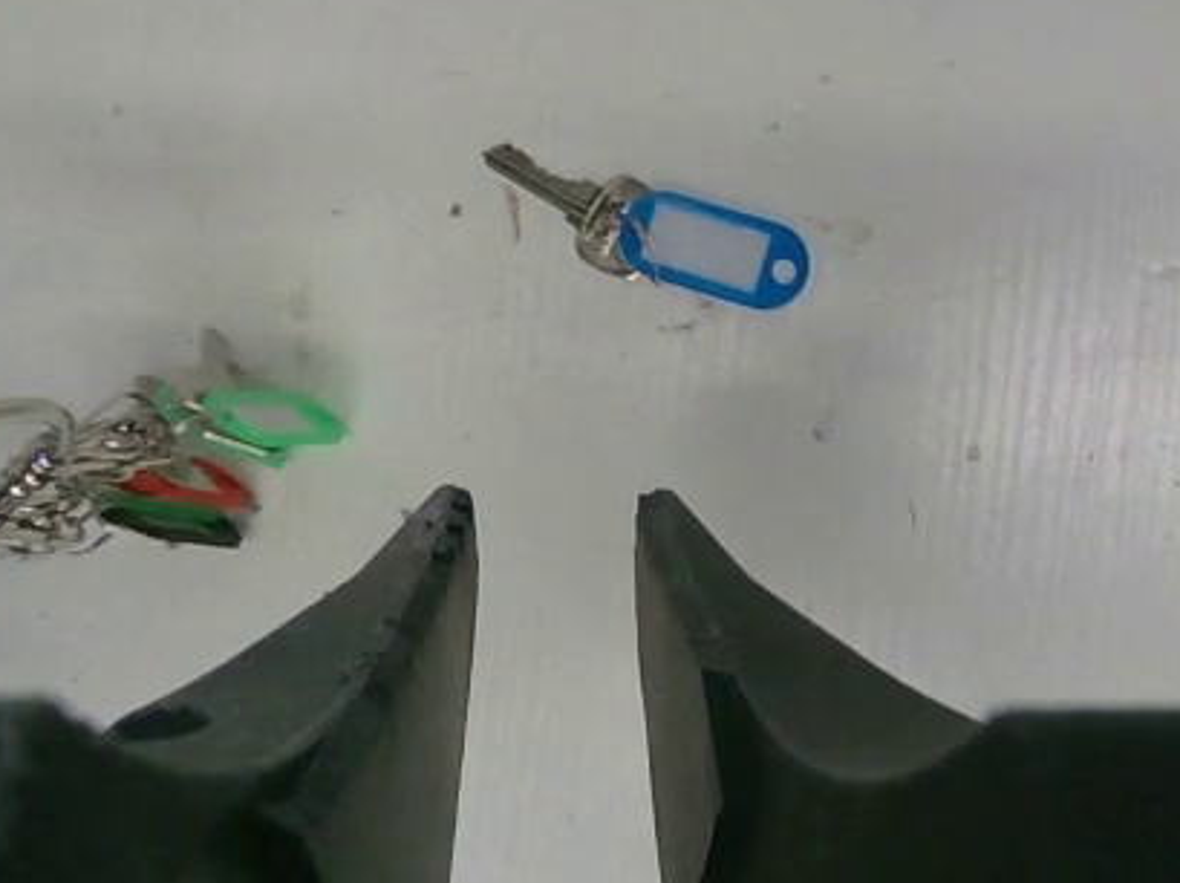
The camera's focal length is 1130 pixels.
the blue tag how wide
It's about 2.2 centimeters across.
Need to know how long the blue tag is before moving on.
Around 4.8 centimeters, longest side.
